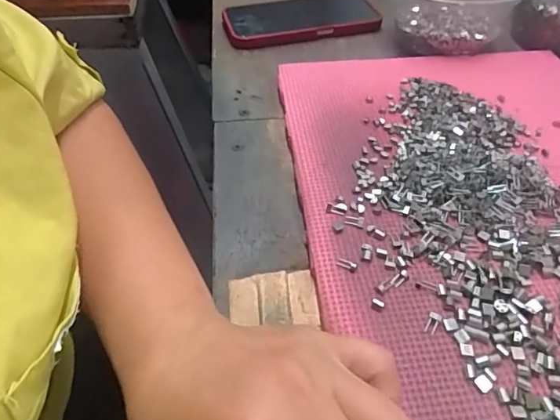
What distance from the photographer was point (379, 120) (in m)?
0.38

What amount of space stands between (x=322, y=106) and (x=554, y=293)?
21.1 centimetres

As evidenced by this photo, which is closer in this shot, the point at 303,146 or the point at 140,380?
the point at 140,380

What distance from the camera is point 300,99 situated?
0.41 metres

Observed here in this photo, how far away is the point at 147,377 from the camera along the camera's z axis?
203 mm

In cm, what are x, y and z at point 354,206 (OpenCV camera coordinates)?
(5.0, -0.4, 32.3)

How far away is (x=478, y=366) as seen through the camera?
0.25 meters

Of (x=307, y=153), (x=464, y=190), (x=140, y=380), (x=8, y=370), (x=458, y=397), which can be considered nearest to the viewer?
(x=8, y=370)

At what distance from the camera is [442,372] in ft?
0.83

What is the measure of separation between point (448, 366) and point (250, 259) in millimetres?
129

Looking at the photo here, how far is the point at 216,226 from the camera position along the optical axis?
1.086 feet

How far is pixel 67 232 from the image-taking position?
0.749ft

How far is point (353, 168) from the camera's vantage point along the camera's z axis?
1.141 ft

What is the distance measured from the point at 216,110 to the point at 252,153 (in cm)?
6.2

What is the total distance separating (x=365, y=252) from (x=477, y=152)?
0.398 ft

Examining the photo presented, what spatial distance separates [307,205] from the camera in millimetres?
330

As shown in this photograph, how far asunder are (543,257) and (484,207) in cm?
4.5

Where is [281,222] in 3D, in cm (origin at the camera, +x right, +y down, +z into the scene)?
(0.1, 0.7, 33.5)

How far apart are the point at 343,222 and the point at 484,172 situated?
0.11m

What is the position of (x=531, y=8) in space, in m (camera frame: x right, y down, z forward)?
(0.250, -0.201, 0.463)

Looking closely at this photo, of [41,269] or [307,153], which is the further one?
[307,153]

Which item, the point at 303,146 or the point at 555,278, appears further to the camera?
the point at 303,146

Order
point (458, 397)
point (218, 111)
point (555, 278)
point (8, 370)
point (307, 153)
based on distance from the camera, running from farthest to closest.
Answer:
1. point (218, 111)
2. point (307, 153)
3. point (555, 278)
4. point (458, 397)
5. point (8, 370)
